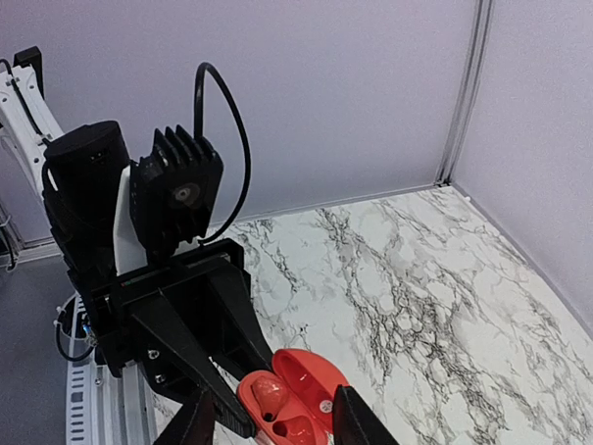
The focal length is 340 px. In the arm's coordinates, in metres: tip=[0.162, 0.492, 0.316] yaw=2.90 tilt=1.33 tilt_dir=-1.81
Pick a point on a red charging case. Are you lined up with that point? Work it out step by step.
Red charging case: at (295, 394)
Going straight down, the gripper lands at: (274, 437)
Error right in the picture ≈ 0.009 m
Error up in the picture ≈ 0.021 m
Picture right, in the arm's axes = (cos(yaw), sin(yaw)) = (cos(2.90), sin(2.90)) = (-0.971, 0.239)
Picture up, in the arm's axes = (-sin(yaw), cos(yaw)) = (-0.239, -0.971)
Move = error right * picture right + error up * picture up = 0.009 * (-0.971, 0.239) + 0.021 * (-0.239, -0.971) = (-0.014, -0.018) m
New position = tip + move = (0.162, 0.492) + (-0.014, -0.018) = (0.148, 0.474) m
Length of the move = sqrt((-0.014)^2 + (-0.018)^2) = 0.023 m
Lined up (within 0.02 m)? 0.023 >= 0.02, so no
